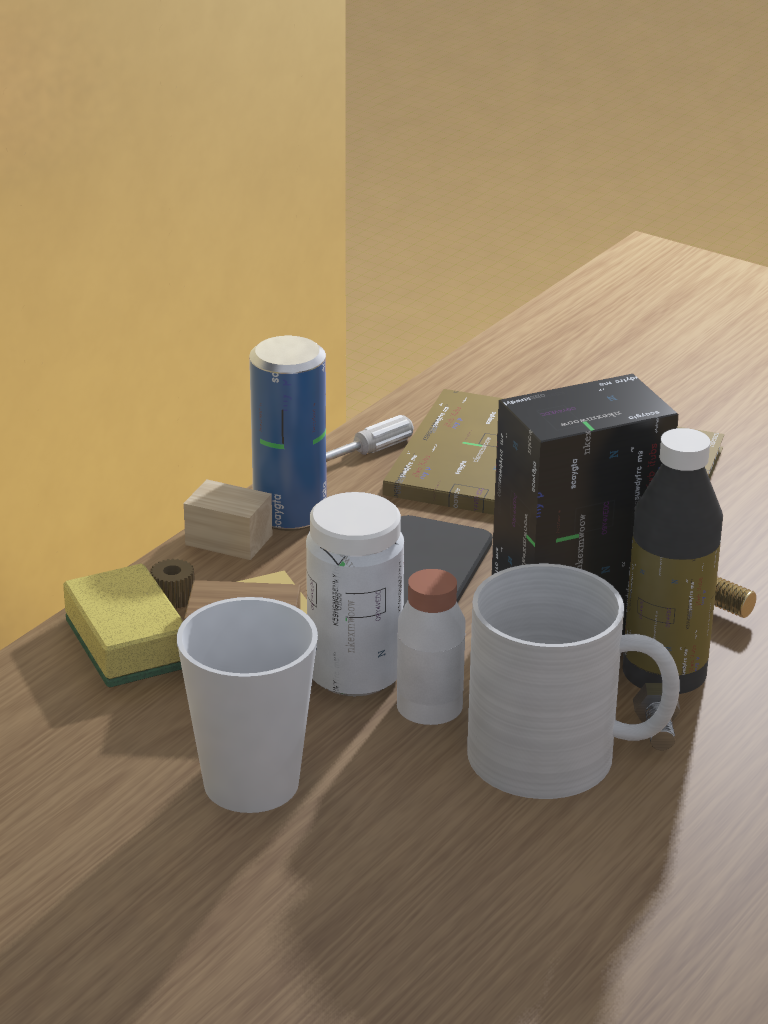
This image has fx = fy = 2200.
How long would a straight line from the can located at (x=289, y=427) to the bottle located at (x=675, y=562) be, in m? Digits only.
0.31
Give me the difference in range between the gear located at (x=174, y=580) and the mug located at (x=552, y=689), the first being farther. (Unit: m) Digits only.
0.20
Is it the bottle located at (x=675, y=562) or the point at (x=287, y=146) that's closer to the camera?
bottle located at (x=675, y=562)
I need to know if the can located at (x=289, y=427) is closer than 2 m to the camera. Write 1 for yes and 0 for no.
1
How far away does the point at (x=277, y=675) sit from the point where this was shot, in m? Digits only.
1.24
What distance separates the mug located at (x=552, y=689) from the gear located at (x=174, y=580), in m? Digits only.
0.32
